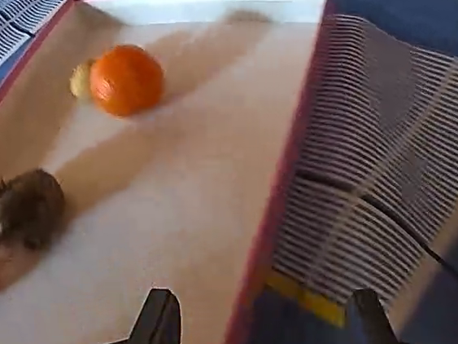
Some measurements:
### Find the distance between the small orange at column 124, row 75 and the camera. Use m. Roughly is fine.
0.25 m

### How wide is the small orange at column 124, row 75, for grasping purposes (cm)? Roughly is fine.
4 cm

